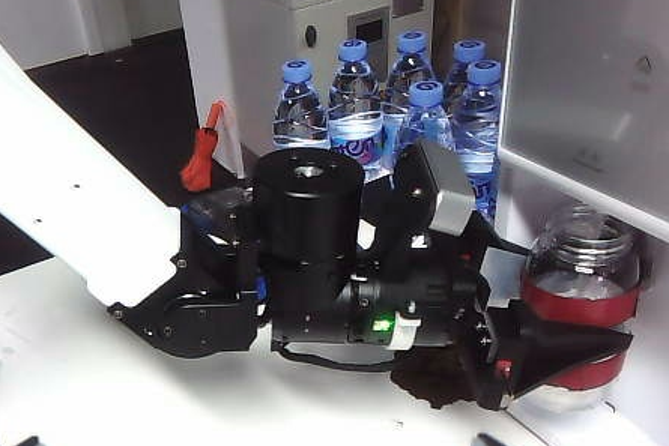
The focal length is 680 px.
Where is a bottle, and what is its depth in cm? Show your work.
Position in the image: (301, 116)
Edges: (277, 104), (320, 104)
Apparent span = 320 − 277 = 43 px
True span ≈ 5.0 cm
Distance from the camera = focal length × true span / apparent span = 680 × 5.0 / 43 = 79.1 cm
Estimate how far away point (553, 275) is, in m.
0.403
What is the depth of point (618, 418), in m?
0.498
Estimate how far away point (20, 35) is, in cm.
373.2
